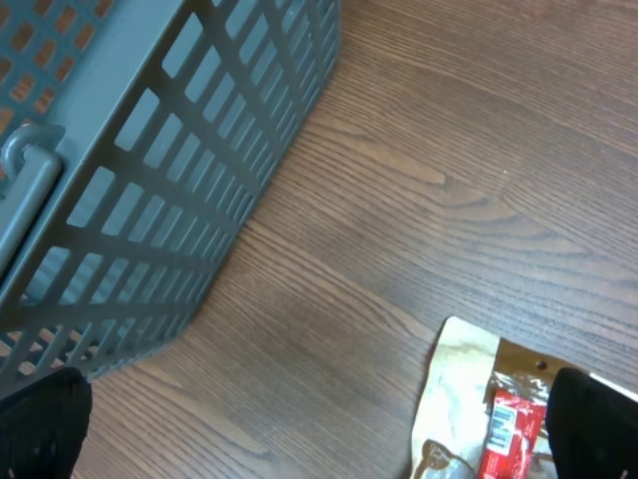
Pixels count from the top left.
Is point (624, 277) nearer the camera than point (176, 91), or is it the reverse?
Of point (624, 277) and point (176, 91), the shallower in depth is point (176, 91).

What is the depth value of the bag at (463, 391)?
The picture puts the bag at (463, 391) at a depth of 0.331 metres.

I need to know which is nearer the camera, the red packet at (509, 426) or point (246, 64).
Between the red packet at (509, 426) and point (246, 64), the one more in the foreground is point (246, 64).

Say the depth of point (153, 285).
The depth at point (153, 285) is 0.264 metres.

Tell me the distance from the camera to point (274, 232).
The depth at point (274, 232) is 0.399 metres.

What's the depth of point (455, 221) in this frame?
The picture puts point (455, 221) at a depth of 0.377 metres.

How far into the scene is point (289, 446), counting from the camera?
The camera sees point (289, 446) at a depth of 0.365 metres.

